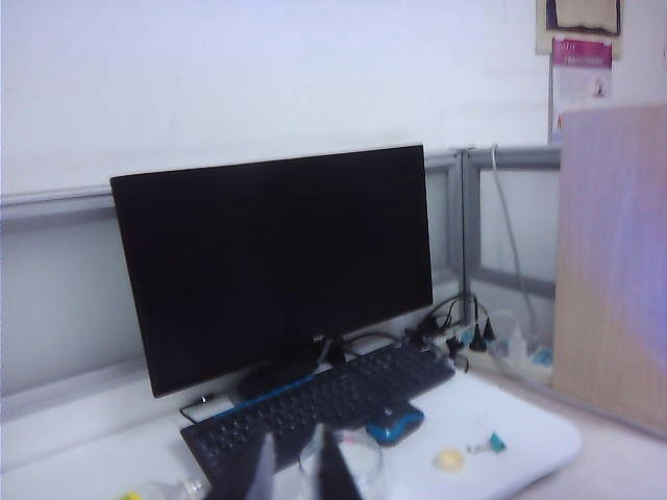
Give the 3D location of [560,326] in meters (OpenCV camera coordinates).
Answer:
(0.382, 0.132, 0.835)

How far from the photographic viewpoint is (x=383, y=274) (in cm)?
88.6

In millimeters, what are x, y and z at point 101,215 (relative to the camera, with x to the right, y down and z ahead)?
(-363, -55, 716)

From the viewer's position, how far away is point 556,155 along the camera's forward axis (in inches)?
35.96

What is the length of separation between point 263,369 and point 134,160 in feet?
1.35

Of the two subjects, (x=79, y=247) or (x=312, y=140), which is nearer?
(x=79, y=247)

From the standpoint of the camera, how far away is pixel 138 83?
724 mm

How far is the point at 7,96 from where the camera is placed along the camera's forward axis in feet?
2.09

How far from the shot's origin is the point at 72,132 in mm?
685

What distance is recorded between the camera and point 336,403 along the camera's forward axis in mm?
742

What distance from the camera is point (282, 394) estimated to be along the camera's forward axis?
0.77 metres

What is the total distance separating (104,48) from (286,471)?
0.65 m

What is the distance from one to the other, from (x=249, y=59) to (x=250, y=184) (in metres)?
0.25

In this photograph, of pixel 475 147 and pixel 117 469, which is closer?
pixel 117 469

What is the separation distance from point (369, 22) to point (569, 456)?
32.57 inches

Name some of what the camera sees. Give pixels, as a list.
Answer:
- box [349, 458]

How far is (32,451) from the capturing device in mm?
698

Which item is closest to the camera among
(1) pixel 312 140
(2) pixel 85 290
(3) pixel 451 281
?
(2) pixel 85 290
